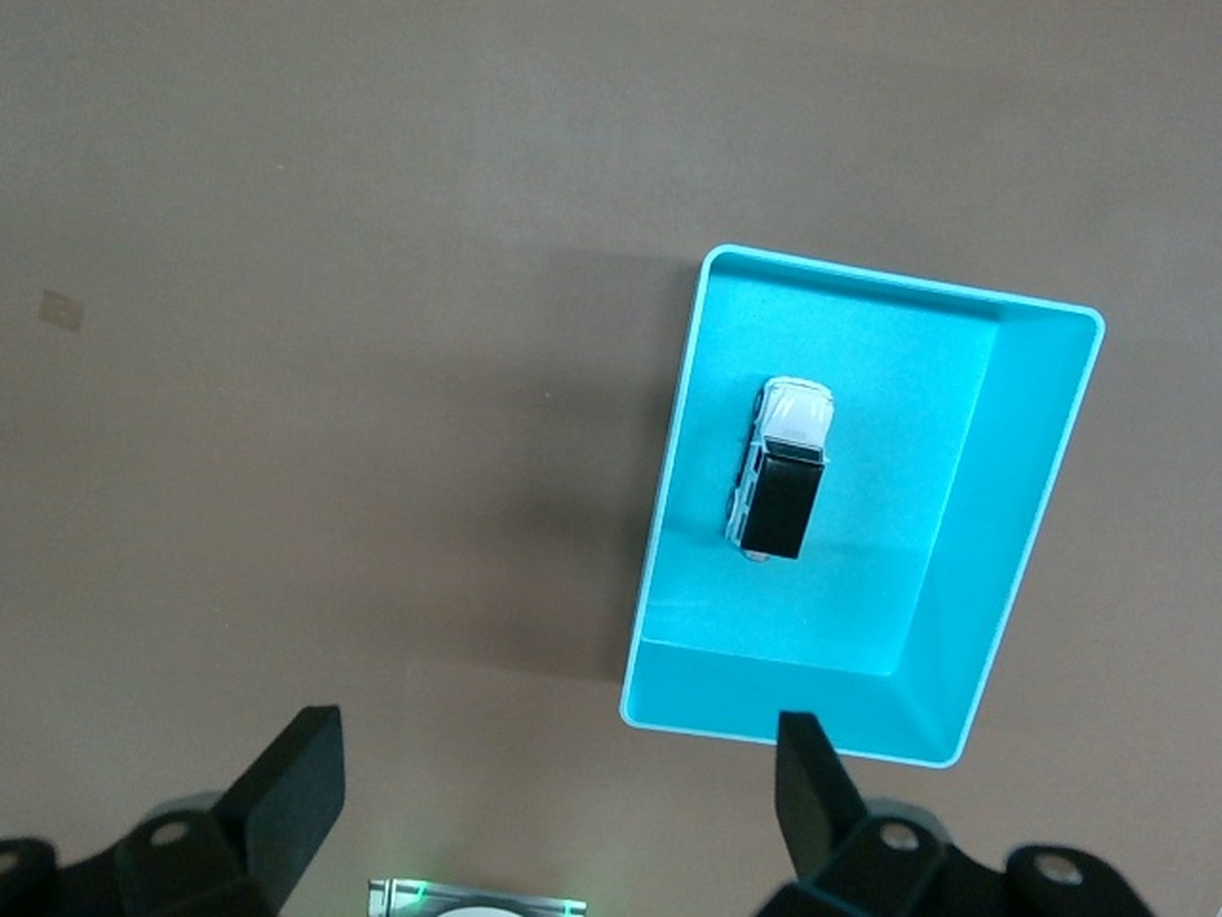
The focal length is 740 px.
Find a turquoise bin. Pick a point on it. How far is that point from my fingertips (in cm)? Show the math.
Where the fingertips would meet: at (566, 730), depth ≈ 16.4 cm
Turquoise bin: at (871, 631), depth ≈ 59.3 cm
Ahead = object depth − fingertip depth = 59.3 − 16.4 = 42.9 cm
Right of the fingertips ≈ 21.7 cm
Down from the fingertips ≈ 7.7 cm
Distance = √(ahead² + right² + down²) = √(42.9² + 21.7² + 7.7²) = 48.7 cm
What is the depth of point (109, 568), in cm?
57.7
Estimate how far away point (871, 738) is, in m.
0.522
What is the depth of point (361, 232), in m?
0.510
